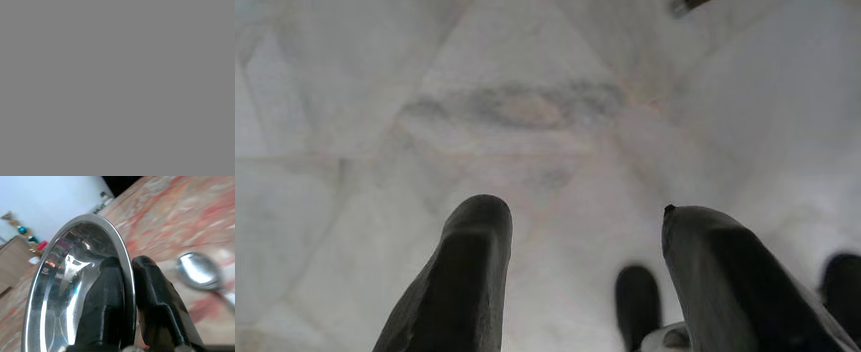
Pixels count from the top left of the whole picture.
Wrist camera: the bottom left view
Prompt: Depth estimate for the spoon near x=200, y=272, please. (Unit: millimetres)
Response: Somewhere near 168 millimetres.

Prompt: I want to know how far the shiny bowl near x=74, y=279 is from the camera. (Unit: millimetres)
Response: Somewhere near 169 millimetres.

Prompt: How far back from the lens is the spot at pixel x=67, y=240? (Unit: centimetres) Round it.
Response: Maybe 16 centimetres.

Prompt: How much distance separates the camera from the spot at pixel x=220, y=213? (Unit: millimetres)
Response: That's 244 millimetres.

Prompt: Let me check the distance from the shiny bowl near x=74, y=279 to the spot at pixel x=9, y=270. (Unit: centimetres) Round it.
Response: About 91 centimetres.

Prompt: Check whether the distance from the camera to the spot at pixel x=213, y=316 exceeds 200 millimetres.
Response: no

